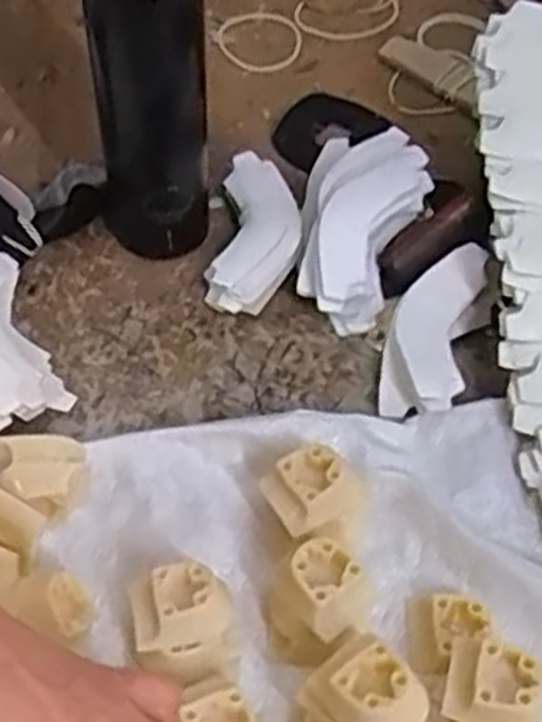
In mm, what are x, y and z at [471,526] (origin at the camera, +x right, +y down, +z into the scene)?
(106, 87, 503)

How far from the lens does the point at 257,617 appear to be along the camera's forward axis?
0.479 meters

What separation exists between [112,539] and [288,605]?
0.109 metres

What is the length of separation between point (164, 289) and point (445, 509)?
0.225m

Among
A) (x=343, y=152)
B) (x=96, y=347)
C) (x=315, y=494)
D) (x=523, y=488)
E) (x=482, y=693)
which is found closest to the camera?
(x=482, y=693)

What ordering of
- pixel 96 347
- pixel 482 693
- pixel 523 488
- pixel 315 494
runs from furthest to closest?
pixel 96 347 > pixel 523 488 > pixel 315 494 > pixel 482 693

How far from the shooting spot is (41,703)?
0.933 feet

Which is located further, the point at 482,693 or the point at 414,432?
the point at 414,432

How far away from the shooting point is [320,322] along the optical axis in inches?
23.08

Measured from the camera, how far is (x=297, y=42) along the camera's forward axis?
2.477 feet

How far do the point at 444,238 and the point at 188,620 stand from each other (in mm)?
291

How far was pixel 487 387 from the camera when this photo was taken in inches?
22.66

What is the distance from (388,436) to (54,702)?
0.937 feet

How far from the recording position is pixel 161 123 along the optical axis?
54.8 centimetres

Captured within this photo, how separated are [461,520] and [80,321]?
0.260 metres

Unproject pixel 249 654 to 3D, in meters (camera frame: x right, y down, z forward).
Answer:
(-0.011, 0.144, 0.464)

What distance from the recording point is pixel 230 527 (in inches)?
19.96

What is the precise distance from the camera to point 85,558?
48.8 centimetres

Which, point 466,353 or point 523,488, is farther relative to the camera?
point 466,353

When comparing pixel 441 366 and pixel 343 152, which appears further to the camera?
pixel 343 152

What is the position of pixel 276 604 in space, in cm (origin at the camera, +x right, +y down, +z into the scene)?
(0.3, 11.7, 45.5)

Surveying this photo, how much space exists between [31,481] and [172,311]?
16.1cm

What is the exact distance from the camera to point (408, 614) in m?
0.482
